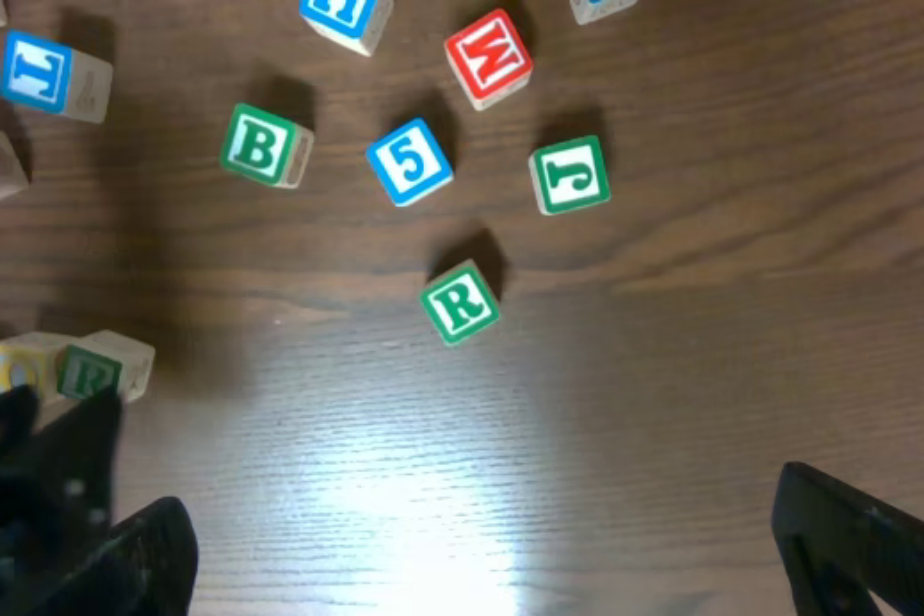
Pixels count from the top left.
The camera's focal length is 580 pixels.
**To carry the blue-lettered cube at (405, 157) over to the blue block at (36, 59), should the arm head toward the left side of the frame?**
yes

**Viewed upside down, would the blue-lettered cube at (405, 157) look lower in the photo than the blue block at (36, 59)?**
no

**From the camera's angle, does the blue block at (36, 59) head right if it's pushed at the blue-lettered cube at (405, 157)?**
yes

